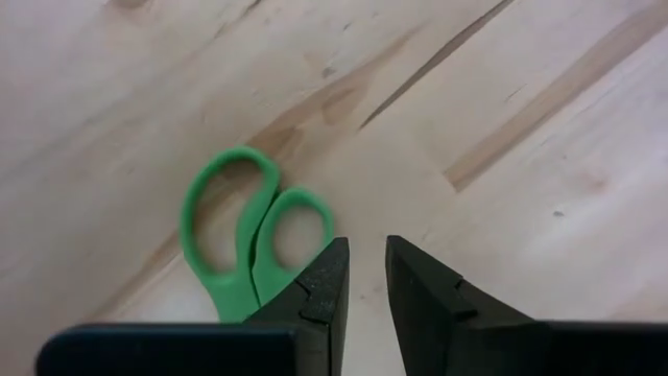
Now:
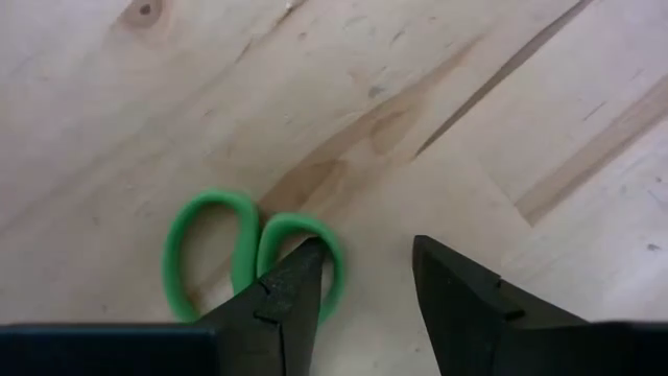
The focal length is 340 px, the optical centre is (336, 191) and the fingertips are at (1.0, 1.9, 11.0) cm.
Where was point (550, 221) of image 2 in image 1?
[473, 189]
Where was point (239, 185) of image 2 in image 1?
[211, 147]
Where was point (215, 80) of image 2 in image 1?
[193, 56]
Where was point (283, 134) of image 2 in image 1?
[250, 104]
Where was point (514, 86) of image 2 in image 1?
[444, 72]
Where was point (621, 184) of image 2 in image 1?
[533, 159]
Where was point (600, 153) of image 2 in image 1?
[516, 130]
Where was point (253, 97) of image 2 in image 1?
[225, 71]
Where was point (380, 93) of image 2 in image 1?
[332, 74]
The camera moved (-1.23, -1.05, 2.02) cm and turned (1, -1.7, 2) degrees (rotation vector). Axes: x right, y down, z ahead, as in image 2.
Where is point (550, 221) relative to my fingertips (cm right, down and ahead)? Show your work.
In image 1: (473, 189)
Lens distortion: small
Without the rotation = (473, 189) rotated by (-1, 1.7, -2) degrees = (485, 190)
Shift in x = 485 - 550 = -65 px
Pixels from centre = 485 - 336 = 149 px
Depth = (focal length * move right - pixels from centre * move ahead) / shift = (340 * (-1.23) - 149 * 2.02) / (-65) = (-418.2 - 300.98) / (-65) = -719.18 / (-65) = 11.1 cm
Right of the camera = (x - centre x) * depth / focal length = (550 - 336) * 11.1 / 340 = 7.0 cm
Down from the camera = (y - centre y) * depth / focal length = (221 - 191) * 11.1 / 340 = 1.0 cm
Offset = (right, down, depth) - fingertips = (7.0, 1.0, 11.1) - (1.0, 1.9, 11.0) = (6.0, -0.9, 0.1) cm
Would closing now pinch that exact spot? no
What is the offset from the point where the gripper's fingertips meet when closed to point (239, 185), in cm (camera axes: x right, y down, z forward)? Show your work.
In image 1: (211, 147)
Lens distortion: small
Without the rotation = (211, 147) rotated by (-1, 1.7, -2) degrees = (221, 158)
Shift in y = 158 - 185 = -27 px
Pixels from centre = 158 - 191 = -33 px
Depth = (focal length * move down - pixels from centre * move ahead) / shift = (340 * (-1.05) - (-33) * 2.02) / (-27) = (-357 - (-66.66)) / (-27) = -290.34 / (-27) = 10.8 cm
Right of the camera = (x - centre x) * depth / focal length = (239 - 336) * 10.8 / 340 = -3.1 cm
Down from the camera = (y - centre y) * depth / focal length = (185 - 191) * 10.8 / 340 = -0.2 cm
Offset = (right, down, depth) - fingertips = (-3.1, -0.2, 10.8) - (1.0, 1.9, 11.0) = (-4.1, -2.1, -0.2) cm
Would closing now pinch that exact spot? no
